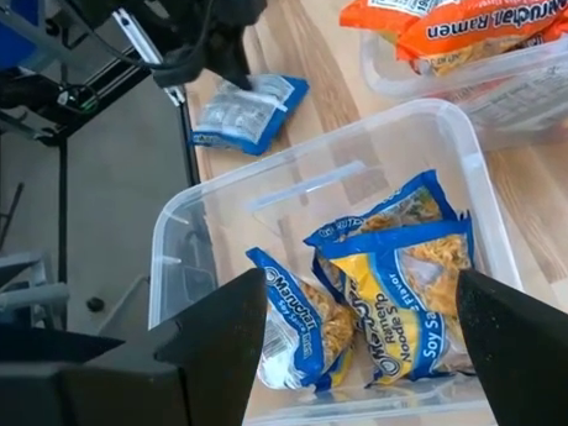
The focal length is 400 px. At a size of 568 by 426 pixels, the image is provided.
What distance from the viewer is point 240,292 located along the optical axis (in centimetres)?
8.9

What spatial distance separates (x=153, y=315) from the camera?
325 mm

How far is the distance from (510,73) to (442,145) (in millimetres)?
57

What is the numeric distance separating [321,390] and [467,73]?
0.910 ft

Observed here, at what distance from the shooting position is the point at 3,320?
3.655 feet

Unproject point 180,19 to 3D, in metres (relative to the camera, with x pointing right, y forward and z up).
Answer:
(-0.106, 0.434, 0.203)

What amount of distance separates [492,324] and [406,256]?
0.660 feet

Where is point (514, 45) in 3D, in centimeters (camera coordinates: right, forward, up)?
(14.5, 23.9, 10.6)

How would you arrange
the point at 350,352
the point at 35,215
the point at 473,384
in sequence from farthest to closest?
the point at 35,215, the point at 350,352, the point at 473,384

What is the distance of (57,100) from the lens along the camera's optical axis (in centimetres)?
76.3

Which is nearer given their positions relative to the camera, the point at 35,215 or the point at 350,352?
the point at 350,352

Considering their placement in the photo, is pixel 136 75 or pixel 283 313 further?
pixel 136 75

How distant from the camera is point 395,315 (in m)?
0.294

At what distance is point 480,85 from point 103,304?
190.8 cm

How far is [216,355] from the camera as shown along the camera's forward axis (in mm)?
71

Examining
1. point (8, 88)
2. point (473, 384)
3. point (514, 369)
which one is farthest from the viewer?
point (8, 88)

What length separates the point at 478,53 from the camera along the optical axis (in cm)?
23.6

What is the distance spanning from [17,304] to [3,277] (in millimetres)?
223

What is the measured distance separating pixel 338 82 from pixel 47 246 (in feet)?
7.341

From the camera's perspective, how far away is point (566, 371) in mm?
60

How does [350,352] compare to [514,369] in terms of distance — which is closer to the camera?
[514,369]

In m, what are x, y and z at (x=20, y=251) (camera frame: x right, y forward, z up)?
(-1.467, 2.399, -0.216)

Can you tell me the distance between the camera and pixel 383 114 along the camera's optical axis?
0.861 ft
